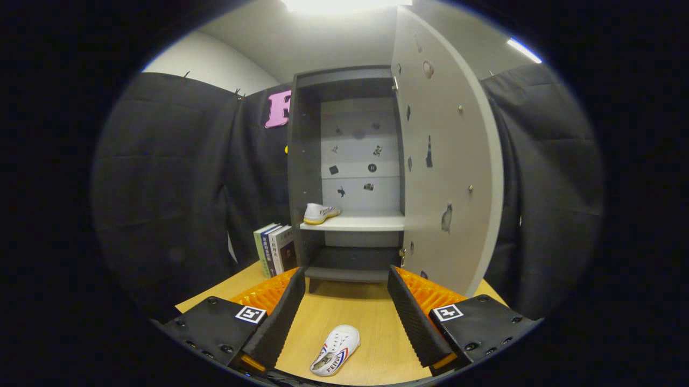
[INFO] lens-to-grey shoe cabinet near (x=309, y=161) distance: 62.3 centimeters
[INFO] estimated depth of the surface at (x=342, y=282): 61.1 centimeters
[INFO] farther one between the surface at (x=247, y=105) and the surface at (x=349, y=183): the surface at (x=247, y=105)
